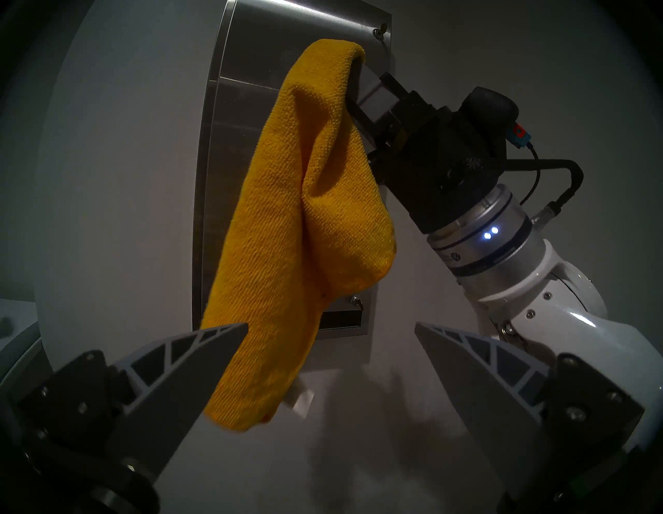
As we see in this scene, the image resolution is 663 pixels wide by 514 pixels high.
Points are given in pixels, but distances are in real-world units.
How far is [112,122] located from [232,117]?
0.637ft

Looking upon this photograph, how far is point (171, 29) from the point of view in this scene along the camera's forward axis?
1.040 feet

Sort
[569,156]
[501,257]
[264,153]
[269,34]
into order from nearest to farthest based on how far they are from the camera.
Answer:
[264,153] → [501,257] → [269,34] → [569,156]

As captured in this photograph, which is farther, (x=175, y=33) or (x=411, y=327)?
(x=411, y=327)

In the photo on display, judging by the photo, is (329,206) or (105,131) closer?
(329,206)

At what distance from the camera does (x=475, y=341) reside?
8.2 centimetres

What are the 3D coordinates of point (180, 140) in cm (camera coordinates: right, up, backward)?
(-23.2, 18.3, -35.7)

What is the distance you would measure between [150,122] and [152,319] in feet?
1.018

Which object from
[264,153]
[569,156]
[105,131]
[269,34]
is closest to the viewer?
[264,153]

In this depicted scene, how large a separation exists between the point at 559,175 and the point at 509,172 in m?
0.109

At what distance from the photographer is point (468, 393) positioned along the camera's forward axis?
0.247ft

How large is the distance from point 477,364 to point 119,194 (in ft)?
1.544

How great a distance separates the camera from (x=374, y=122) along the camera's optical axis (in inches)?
6.13

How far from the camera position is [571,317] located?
0.503ft

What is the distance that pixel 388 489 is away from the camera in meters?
0.640

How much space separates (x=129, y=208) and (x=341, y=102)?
37.5 centimetres

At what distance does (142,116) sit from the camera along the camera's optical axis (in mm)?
331

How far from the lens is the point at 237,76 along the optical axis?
1.119 ft

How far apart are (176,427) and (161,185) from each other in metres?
0.397

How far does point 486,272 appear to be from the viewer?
6.77 inches

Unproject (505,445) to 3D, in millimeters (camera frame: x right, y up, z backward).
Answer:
(47, -50, -56)

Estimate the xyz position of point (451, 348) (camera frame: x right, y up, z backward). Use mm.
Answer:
(42, -32, -84)
